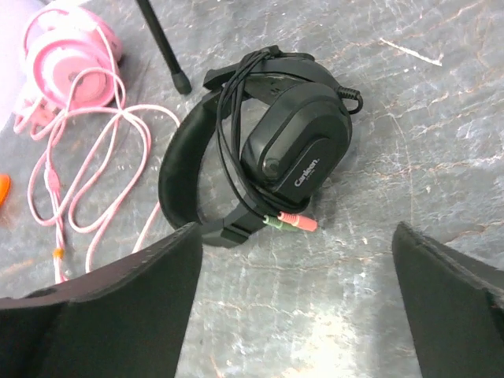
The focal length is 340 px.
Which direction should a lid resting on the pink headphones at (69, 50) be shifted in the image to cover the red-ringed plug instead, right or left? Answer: Right
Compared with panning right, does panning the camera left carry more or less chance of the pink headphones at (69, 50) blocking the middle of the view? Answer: More
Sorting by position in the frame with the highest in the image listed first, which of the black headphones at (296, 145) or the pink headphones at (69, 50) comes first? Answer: The pink headphones
